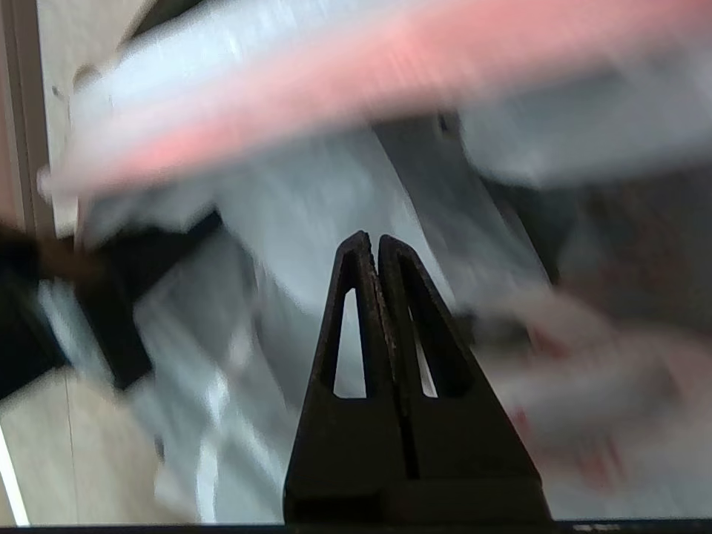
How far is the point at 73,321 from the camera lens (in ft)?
0.548

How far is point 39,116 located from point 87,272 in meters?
0.494

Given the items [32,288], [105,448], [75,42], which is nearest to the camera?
[32,288]

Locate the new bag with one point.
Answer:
(321, 200)

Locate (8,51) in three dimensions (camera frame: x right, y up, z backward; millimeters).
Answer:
(-375, 232, -496)

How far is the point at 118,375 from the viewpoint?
176mm

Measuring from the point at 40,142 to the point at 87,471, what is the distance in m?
0.485

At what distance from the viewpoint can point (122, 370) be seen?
17.7cm

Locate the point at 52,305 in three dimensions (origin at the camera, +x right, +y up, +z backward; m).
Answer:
(-0.110, -0.014, -0.167)

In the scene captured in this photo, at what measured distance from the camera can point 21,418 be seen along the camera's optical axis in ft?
2.465

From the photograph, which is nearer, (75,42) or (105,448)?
(75,42)

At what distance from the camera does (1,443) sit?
2.607 feet

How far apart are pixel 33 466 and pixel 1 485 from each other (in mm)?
125

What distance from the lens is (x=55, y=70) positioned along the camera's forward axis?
518 millimetres

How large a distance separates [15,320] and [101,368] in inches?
1.41

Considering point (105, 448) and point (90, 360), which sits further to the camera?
point (105, 448)

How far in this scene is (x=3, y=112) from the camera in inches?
19.91

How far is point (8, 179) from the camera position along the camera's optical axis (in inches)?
20.85
